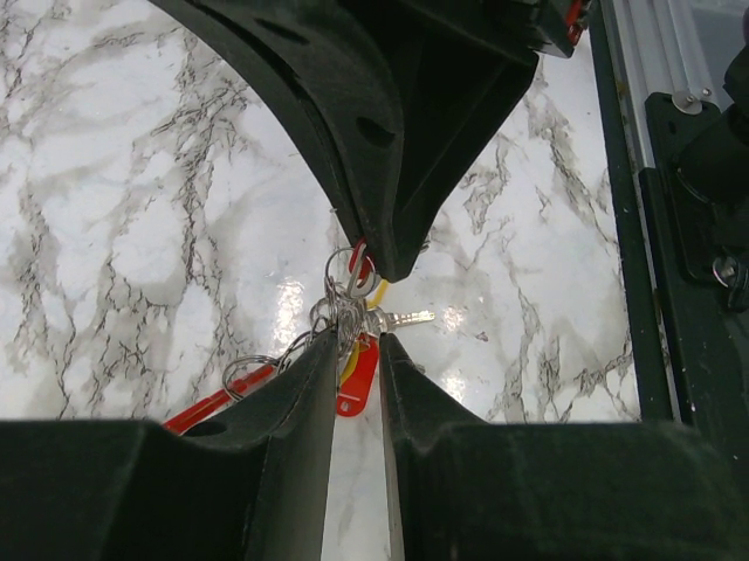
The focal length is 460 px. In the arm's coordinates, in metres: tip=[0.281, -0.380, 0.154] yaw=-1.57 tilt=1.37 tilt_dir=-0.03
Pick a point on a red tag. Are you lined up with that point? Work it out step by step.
Red tag: pixel (355, 392)
Spot straight below the gripper: (340, 425)
Gap right in the picture ~ 0.007 m
Gap up in the picture ~ 0.018 m
Picture right, in the arm's axes = (cos(yaw), sin(yaw)) = (cos(-1.57), sin(-1.57)) = (0.001, -1.000)
Picture up, in the arm's axes = (-sin(yaw), cos(yaw)) = (1.000, 0.001)
Move = gap right * picture right + gap up * picture up = 0.007 * (0.001, -1.000) + 0.018 * (1.000, 0.001) = (0.018, -0.007) m
Target = tip + move = (0.281, -0.380) + (0.018, -0.007) = (0.299, -0.387) m
Distance to move = sqrt(0.018**2 + (-0.007)**2) = 0.019 m
Lined up (within 0.02 m)? 0.019 < 0.02, so yes
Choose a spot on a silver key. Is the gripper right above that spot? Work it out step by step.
Silver key: pixel (380, 321)
Spot straight below the gripper: (340, 425)
Gap right in the picture ~ 0.023 m
Gap up in the picture ~ 0.065 m
Picture right, in the arm's axes = (cos(yaw), sin(yaw)) = (cos(-1.57), sin(-1.57)) = (0.001, -1.000)
Picture up, in the arm's axes = (-sin(yaw), cos(yaw)) = (1.000, 0.001)
Move = gap right * picture right + gap up * picture up = 0.023 * (0.001, -1.000) + 0.065 * (1.000, 0.001) = (0.065, -0.023) m
Target = tip + move = (0.281, -0.380) + (0.065, -0.023) = (0.346, -0.403) m
Distance to move = sqrt(0.065**2 + (-0.023)**2) = 0.069 m
Lined up (within 0.02 m)? 0.069 >= 0.02, so no
